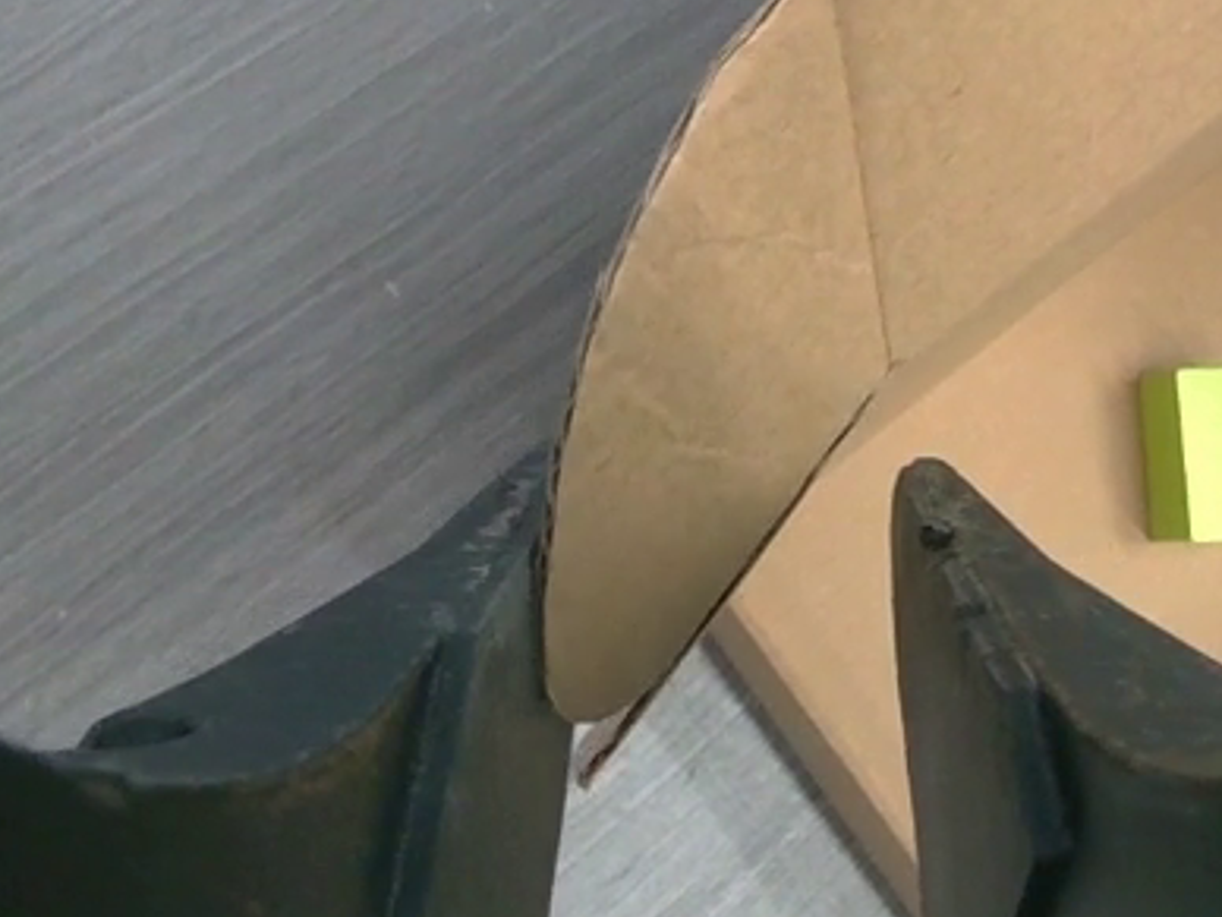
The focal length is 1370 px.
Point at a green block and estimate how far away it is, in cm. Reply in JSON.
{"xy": [1195, 404], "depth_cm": 39.6}
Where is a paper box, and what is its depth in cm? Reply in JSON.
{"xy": [1075, 146], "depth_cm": 13.8}
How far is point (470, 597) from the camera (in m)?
0.097
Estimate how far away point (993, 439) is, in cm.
40.7
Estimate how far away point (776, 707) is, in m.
0.375
